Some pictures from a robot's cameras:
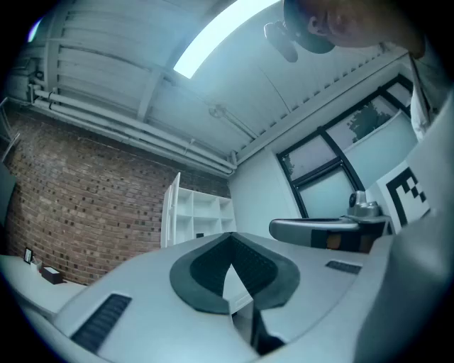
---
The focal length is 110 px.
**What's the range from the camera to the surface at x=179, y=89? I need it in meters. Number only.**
1.05

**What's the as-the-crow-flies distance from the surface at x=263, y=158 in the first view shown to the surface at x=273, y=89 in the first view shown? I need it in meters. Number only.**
1.12

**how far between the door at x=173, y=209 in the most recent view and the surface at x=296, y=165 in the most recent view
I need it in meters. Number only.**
1.93

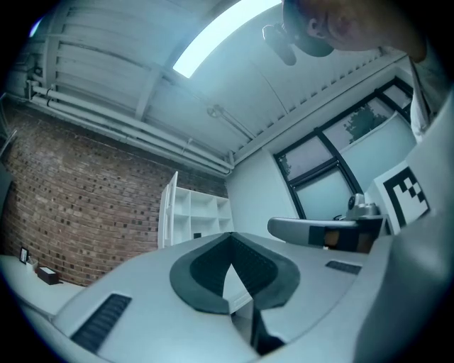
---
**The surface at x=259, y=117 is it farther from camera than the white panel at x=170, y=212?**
Yes

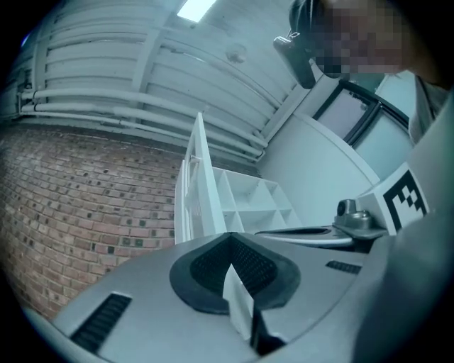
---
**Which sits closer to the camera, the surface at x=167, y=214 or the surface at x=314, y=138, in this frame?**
surface at x=167, y=214

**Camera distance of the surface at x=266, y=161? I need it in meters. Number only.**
1.66

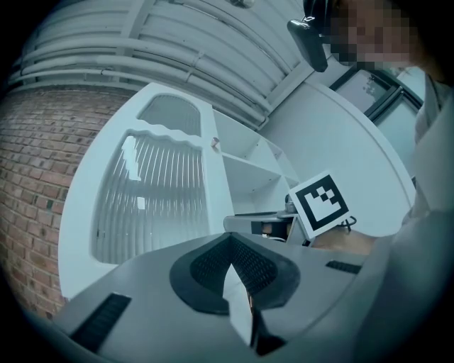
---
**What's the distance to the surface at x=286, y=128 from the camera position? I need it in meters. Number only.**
1.13

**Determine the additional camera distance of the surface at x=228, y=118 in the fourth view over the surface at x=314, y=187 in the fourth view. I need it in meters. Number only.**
0.41

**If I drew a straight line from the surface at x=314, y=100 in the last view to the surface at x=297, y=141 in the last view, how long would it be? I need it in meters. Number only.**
0.56

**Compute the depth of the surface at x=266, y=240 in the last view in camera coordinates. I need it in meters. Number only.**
0.08

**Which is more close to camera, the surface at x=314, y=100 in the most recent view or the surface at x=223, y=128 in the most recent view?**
surface at x=223, y=128 in the most recent view

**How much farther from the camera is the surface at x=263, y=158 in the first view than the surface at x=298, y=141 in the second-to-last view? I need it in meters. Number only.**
0.62

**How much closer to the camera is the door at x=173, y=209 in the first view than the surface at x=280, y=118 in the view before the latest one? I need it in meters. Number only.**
0.56

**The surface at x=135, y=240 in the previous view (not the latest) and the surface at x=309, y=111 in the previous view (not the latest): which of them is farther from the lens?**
surface at x=309, y=111 in the previous view (not the latest)

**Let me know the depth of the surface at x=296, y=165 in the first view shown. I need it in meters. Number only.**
1.68

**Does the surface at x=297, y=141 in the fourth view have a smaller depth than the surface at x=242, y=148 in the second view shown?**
Yes

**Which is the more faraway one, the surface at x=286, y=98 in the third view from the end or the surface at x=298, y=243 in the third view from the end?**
surface at x=286, y=98 in the third view from the end

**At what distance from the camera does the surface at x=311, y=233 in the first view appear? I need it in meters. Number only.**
0.09

